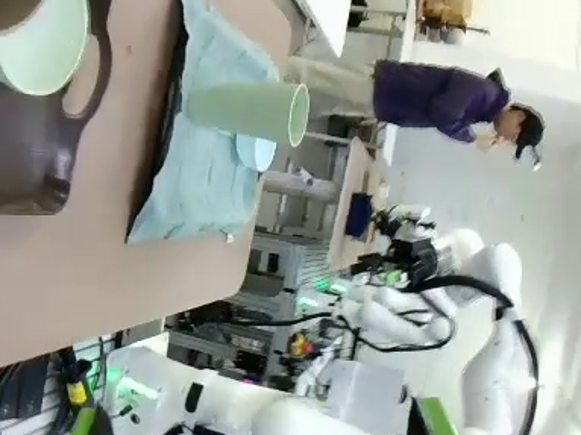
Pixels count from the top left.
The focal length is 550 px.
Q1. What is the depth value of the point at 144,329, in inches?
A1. approx. 41.8 inches

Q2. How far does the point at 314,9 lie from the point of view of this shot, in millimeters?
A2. approx. 1355 millimeters

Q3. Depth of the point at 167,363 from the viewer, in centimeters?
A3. approx. 103.8 centimeters

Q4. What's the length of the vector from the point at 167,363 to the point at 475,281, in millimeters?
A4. approx. 649 millimeters

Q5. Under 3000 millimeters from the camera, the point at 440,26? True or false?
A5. false

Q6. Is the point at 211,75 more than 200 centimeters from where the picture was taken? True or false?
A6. false

